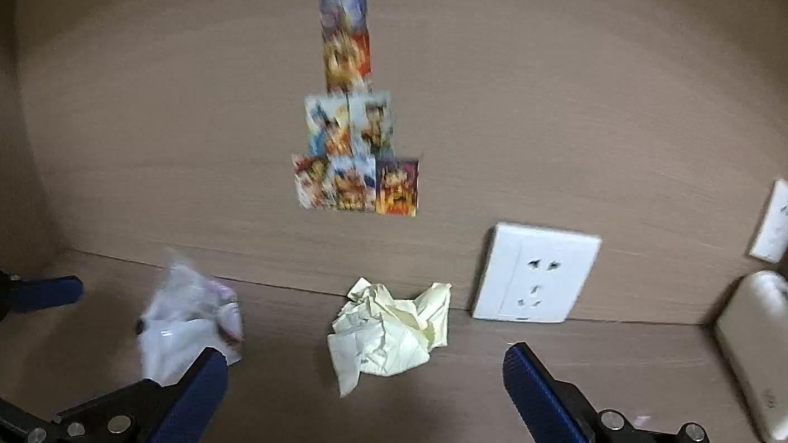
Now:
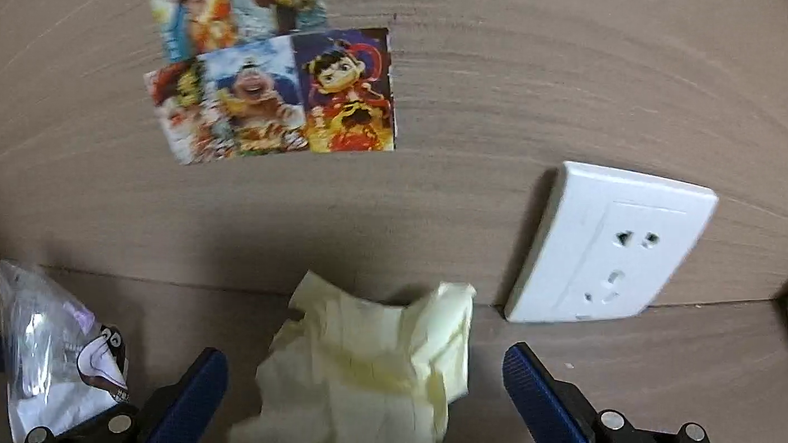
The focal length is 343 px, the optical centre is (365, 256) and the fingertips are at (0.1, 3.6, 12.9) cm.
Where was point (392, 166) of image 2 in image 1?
[413, 223]
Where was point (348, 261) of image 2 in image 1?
[383, 273]
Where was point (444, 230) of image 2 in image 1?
[435, 258]
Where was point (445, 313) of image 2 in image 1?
[436, 295]
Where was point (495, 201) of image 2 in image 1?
[464, 244]
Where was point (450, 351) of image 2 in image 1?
[438, 313]
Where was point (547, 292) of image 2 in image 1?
[493, 299]
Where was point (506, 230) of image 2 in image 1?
[469, 260]
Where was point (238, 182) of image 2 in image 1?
[333, 223]
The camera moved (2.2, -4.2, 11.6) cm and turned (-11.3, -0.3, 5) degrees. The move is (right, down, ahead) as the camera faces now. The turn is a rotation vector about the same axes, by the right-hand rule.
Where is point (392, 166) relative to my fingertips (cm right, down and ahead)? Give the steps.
Same point in image 1: (413, 223)
Lens distortion: small
Without the rotation = (413, 223) rotated by (11.3, 0.3, -5) degrees = (411, 148)
Parallax in x = 411 - 392 = 19 px
Pixels from centre = 411 - 365 = 46 px
Depth = (focal length * move right - pixels from centre * move ahead) / parallax = (343 * 2.2 - 46 * 11.6) / 19 = (754.6 - 533.6) / 19 = 221 / 19 = 11.6 cm
Right of the camera = (x - centre x) * depth / focal length = (392 - 365) * 11.6 / 343 = 0.9 cm
Down from the camera = (y - centre y) * depth / focal length = (166 - 256) * 11.6 / 343 = -3.0 cm
Offset = (right, down, depth) - fingertips = (0.9, -3.0, 11.6) - (0.1, 3.6, 12.9) = (0.8, -6.6, -1.3) cm
Is that point where the fingertips would close? no
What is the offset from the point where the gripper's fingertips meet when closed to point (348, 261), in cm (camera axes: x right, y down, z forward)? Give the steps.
Same point in image 1: (383, 273)
Lens distortion: small
Without the rotation = (383, 273) rotated by (11.3, 0.3, -5) degrees = (383, 203)
Parallax in y = 203 - 261 = -58 px
Pixels from centre = 203 - 256 = -53 px
Depth = (focal length * move down - pixels from centre * move ahead) / parallax = (343 * (-4.2) - (-53) * 11.6) / (-58) = (-1440.6 - (-614.8)) / (-58) = -825.8 / (-58) = 14.2 cm
Right of the camera = (x - centre x) * depth / focal length = (348 - 365) * 14.2 / 343 = -0.7 cm
Down from the camera = (y - centre y) * depth / focal length = (261 - 256) * 14.2 / 343 = 0.2 cm
Offset = (right, down, depth) - fingertips = (-0.7, 0.2, 14.2) - (0.1, 3.6, 12.9) = (-0.8, -3.4, 1.3) cm
Is that point where the fingertips would close? no
